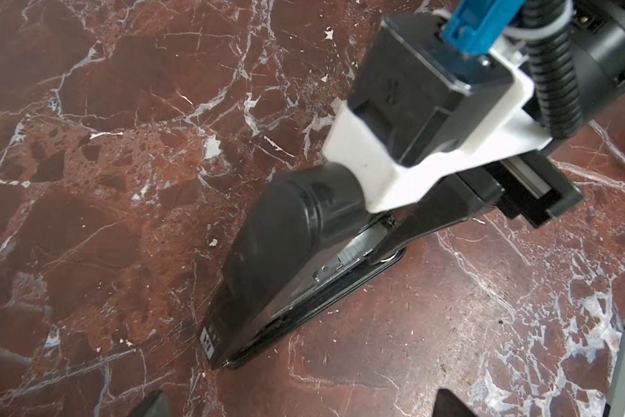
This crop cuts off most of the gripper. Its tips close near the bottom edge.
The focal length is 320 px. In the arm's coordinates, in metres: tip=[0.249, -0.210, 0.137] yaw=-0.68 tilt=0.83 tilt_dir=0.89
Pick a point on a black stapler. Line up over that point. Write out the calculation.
Black stapler: at (270, 248)
Where the gripper would land: (297, 381)
Offset right in the picture ≈ -0.008 m
Offset up in the picture ≈ 0.045 m
Picture right, in the arm's axes = (cos(yaw), sin(yaw)) = (cos(-0.68), sin(-0.68)) = (0.778, -0.629)
Picture up, in the arm's axes = (-sin(yaw), cos(yaw)) = (0.629, 0.778)
Move = offset right · picture right + offset up · picture up = -0.008 · (0.778, -0.629) + 0.045 · (0.629, 0.778) = (0.022, 0.040) m
Goal = tip + move = (0.249, -0.210) + (0.022, 0.040) = (0.271, -0.170) m
Distance to move = √(0.022² + 0.040²) = 0.046 m
Lined up already (within 0.02 m)? 0.046 ≥ 0.02, so no
